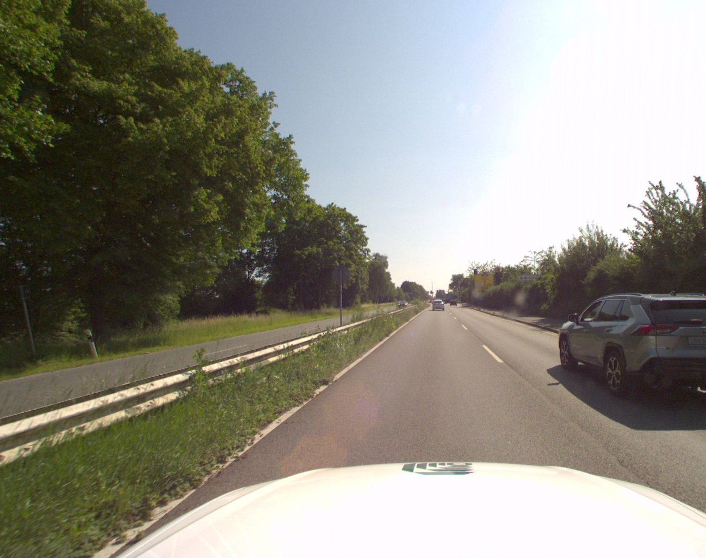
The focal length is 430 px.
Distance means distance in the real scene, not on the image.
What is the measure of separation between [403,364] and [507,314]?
2978 cm

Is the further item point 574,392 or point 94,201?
point 94,201

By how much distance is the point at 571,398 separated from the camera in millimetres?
6176

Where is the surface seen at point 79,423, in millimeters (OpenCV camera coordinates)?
(-1955, 1062, 3530)

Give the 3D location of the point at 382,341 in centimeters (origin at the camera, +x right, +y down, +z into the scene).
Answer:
(123, 240, 1663)

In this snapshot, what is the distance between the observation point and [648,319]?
18.0 ft

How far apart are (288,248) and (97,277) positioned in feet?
111

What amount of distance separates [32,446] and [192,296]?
53.5 meters

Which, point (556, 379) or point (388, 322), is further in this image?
point (388, 322)

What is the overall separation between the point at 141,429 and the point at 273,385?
2.40 metres

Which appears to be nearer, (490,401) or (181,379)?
(181,379)

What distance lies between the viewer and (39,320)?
30884 mm

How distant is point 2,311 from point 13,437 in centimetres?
3138

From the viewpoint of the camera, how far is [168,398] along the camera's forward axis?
529 cm

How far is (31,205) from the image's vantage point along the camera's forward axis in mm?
17304

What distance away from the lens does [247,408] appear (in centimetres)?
541

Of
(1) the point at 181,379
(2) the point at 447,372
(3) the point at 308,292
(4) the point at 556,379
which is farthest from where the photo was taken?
(3) the point at 308,292

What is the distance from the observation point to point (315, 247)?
56039 millimetres

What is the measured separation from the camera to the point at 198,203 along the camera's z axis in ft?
57.6

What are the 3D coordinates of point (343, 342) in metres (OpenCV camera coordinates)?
(-0.16, 1.67, 11.39)

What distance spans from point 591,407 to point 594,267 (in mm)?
16687

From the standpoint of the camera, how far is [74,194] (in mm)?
19116

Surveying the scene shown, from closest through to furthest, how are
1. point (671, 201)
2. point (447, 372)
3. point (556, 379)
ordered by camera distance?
point (556, 379)
point (447, 372)
point (671, 201)
